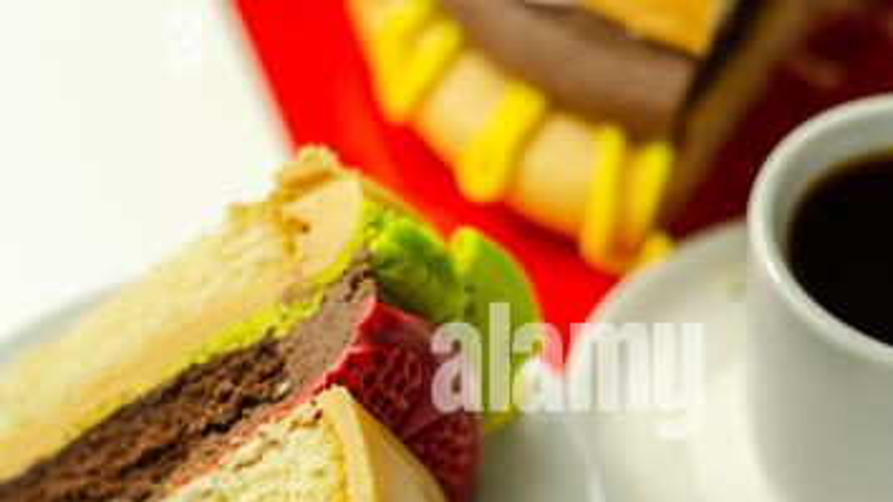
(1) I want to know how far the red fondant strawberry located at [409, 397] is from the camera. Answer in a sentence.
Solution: I'd estimate 0.341 m.
